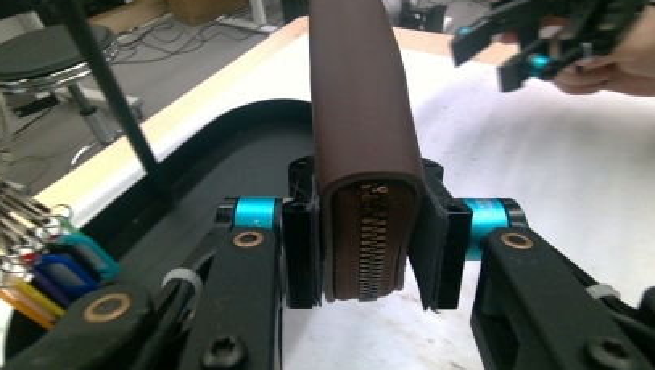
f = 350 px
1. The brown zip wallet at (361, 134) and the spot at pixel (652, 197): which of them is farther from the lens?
spot at pixel (652, 197)
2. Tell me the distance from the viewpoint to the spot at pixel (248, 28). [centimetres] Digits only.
211.3
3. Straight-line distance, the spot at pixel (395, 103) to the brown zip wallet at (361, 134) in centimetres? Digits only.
1.4
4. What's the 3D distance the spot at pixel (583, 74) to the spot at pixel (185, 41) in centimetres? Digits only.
222.7
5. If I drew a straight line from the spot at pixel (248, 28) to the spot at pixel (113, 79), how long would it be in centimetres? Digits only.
210.9
